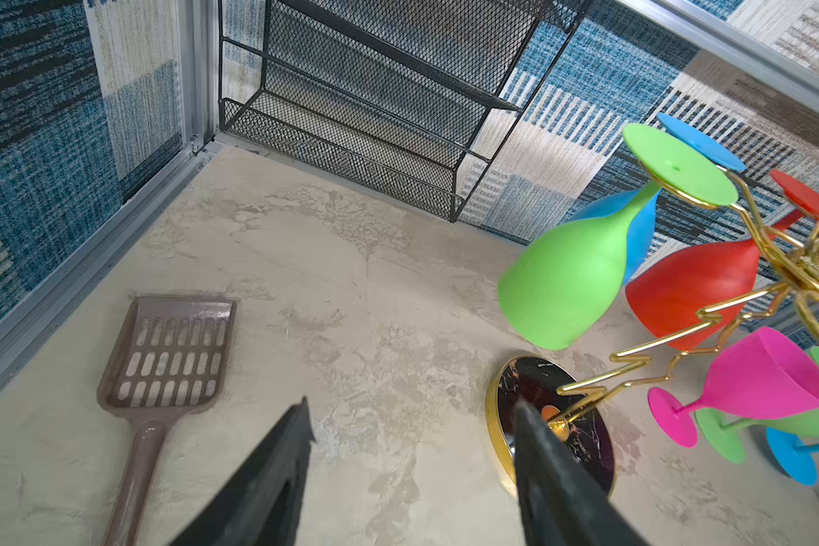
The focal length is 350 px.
**In this picture, the brown scoop seen at (163, 375) is left of the gripper or right?**
left

**How far must you still advance to be level with the brown scoop seen at (163, 375)? [cm] Round it. Just the number.**
16

